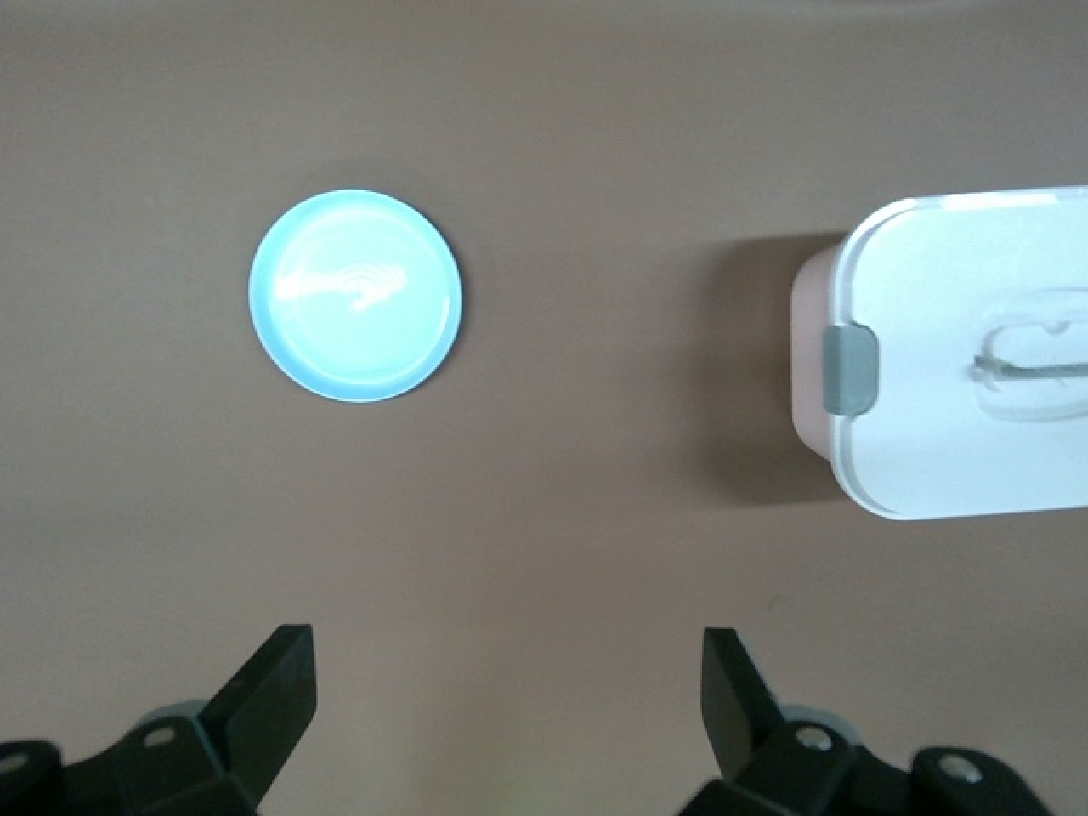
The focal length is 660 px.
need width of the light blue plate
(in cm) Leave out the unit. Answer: 18.5
